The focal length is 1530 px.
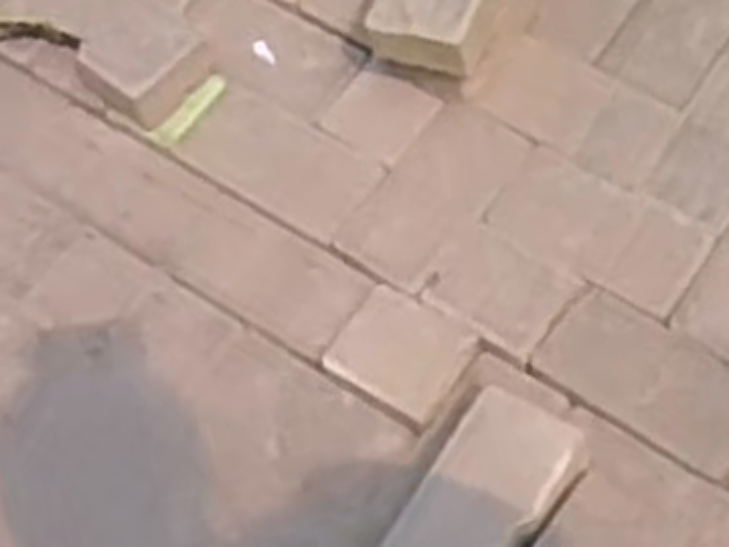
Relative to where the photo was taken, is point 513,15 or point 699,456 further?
point 513,15

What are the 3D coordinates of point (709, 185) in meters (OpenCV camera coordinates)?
(0.323, -0.082, 1.409)

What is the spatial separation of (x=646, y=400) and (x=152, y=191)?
51.1 cm

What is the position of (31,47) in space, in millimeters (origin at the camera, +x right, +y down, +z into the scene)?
(-336, -229, 1576)

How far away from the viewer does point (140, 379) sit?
55.40 inches

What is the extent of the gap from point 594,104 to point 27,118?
1.837 feet

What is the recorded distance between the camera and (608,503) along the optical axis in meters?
1.270

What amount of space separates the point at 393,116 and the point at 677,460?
1.414ft

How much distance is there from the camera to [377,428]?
53.58 inches

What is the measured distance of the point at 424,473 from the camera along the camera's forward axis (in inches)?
52.59

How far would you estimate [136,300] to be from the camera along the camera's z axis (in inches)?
56.91

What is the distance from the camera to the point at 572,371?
1360 mm

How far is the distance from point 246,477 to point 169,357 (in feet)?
0.458

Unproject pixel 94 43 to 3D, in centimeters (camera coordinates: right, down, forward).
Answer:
(-26.4, -22.6, 152.1)

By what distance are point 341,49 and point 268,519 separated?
477mm

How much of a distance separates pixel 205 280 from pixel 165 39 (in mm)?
258

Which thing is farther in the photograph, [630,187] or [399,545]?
[630,187]

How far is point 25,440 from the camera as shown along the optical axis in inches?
54.94

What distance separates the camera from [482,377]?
1369 millimetres

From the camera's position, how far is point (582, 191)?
1420 millimetres

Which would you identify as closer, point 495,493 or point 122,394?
point 495,493
